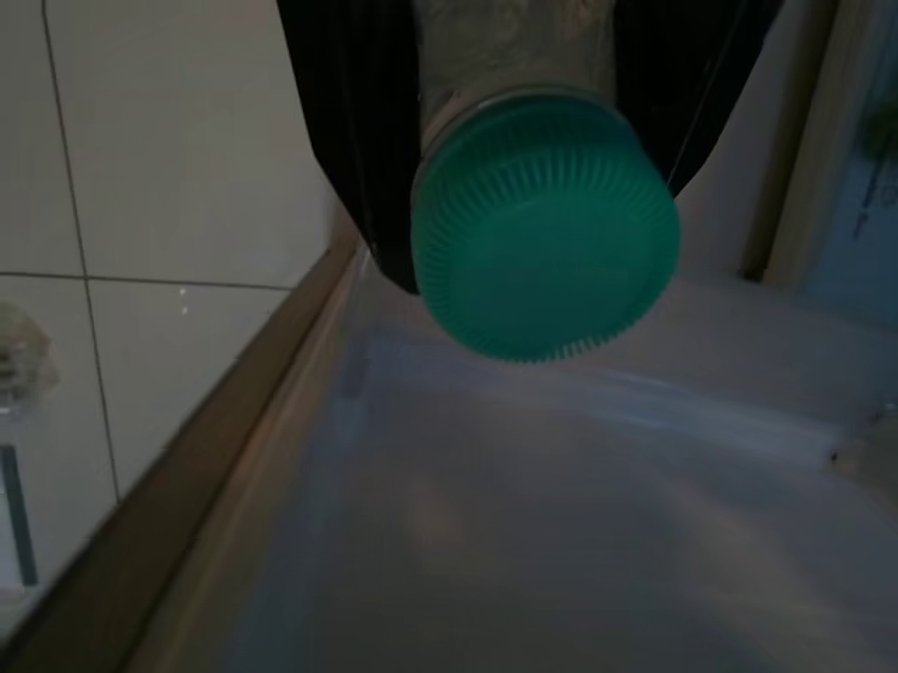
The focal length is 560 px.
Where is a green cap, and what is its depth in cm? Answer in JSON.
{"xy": [547, 220], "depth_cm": 6.1}
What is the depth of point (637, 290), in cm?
6.8
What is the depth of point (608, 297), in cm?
6.8
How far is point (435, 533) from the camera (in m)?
0.246
